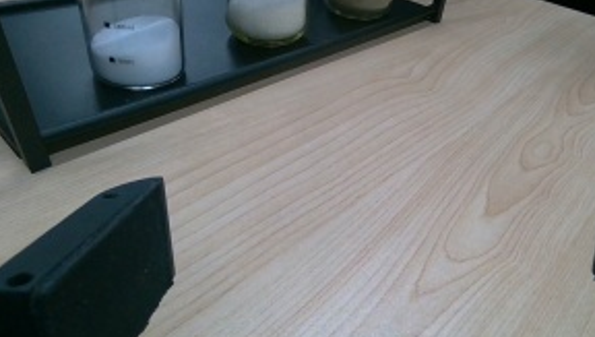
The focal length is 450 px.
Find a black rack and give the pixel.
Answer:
[29,89]

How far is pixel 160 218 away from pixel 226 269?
114mm

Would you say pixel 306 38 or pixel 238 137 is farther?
pixel 306 38

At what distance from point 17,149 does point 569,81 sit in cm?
44.4

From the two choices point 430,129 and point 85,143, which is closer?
point 85,143

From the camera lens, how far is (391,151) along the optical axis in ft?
0.939

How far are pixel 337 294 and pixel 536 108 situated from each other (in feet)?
0.858

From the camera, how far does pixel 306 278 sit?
0.199 meters

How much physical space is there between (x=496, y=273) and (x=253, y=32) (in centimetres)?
26.2

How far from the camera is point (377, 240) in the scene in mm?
220

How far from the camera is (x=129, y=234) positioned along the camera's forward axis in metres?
0.079

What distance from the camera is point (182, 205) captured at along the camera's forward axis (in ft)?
0.761

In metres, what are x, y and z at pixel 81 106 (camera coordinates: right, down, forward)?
(-0.132, -0.038, 0.287)

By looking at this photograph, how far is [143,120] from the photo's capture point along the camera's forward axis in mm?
293

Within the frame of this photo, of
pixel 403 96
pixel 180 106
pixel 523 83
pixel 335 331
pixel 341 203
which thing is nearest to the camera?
pixel 335 331

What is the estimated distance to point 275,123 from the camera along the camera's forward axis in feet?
0.994

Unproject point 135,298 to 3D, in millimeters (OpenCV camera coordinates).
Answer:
(-29, 23, 82)

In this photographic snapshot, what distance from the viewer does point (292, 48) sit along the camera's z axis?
1.244ft
